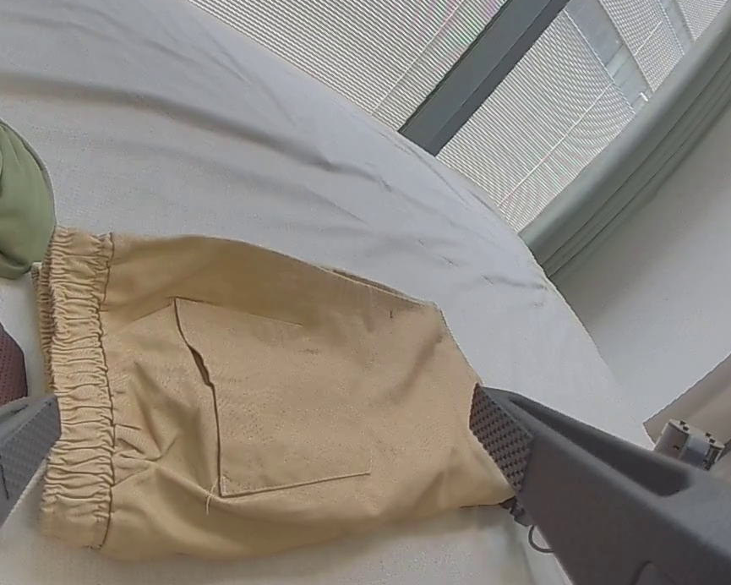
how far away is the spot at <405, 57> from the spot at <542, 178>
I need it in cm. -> 82.9 cm
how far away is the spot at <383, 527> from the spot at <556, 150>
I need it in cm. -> 174.5 cm
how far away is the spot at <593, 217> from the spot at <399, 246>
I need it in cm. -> 157.6 cm
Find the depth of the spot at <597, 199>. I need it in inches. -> 70.5 in
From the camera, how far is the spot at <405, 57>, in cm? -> 130.9 cm
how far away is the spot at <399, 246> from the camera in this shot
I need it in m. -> 0.662 m
